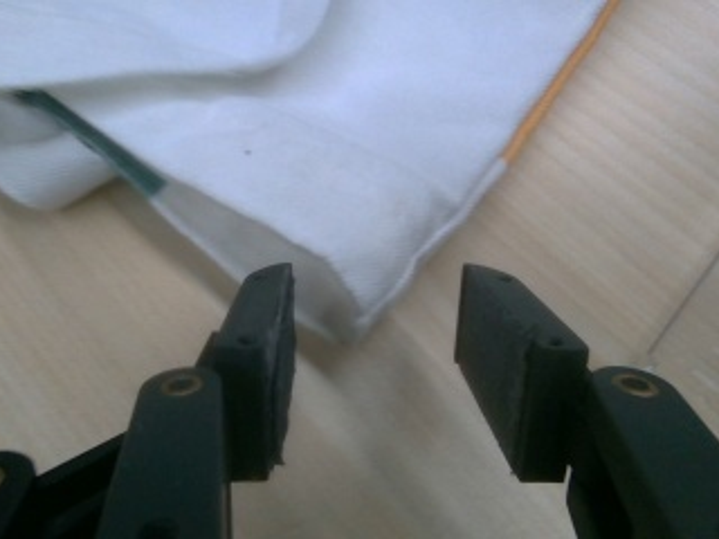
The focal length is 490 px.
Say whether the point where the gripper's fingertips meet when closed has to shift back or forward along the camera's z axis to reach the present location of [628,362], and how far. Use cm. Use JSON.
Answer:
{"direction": "forward", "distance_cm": 2.1}

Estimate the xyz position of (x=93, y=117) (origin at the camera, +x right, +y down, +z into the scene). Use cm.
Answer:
(-6.8, -3.9, 12.1)

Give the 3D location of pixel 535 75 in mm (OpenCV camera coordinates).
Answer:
(59, -66, 168)

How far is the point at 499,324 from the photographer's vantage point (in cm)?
8.3

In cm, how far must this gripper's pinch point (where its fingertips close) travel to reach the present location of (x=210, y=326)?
4.4

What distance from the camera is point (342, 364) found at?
0.125 m

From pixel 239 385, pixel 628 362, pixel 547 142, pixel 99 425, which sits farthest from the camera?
pixel 547 142

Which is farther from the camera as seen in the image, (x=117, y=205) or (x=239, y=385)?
(x=117, y=205)

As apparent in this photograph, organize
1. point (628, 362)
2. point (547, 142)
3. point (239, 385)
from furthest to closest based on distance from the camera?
point (547, 142) → point (628, 362) → point (239, 385)

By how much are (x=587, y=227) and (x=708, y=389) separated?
0.174 feet

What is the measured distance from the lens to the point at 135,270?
12.9 cm

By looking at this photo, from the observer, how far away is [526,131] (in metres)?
0.161

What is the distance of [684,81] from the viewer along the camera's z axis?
18.4 centimetres

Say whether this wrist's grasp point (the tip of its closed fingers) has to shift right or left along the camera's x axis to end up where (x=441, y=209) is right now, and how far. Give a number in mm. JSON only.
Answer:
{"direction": "right", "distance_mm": 19}

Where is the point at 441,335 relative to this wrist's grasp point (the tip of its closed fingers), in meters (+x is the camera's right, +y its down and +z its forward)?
(0.019, 0.011, 0.019)

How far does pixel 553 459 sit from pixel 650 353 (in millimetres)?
78

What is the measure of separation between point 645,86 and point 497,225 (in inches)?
3.45

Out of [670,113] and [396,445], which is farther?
[670,113]

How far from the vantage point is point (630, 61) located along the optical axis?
0.185 meters

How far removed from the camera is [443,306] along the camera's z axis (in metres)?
0.134

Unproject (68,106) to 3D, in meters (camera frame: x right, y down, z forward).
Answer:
(-0.074, -0.042, 0.120)

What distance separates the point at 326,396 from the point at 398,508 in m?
0.030

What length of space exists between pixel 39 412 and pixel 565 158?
0.167 m

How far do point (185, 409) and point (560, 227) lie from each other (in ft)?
0.411

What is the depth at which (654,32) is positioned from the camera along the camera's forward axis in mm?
194

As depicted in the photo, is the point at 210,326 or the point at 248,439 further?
the point at 210,326

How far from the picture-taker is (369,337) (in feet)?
0.407
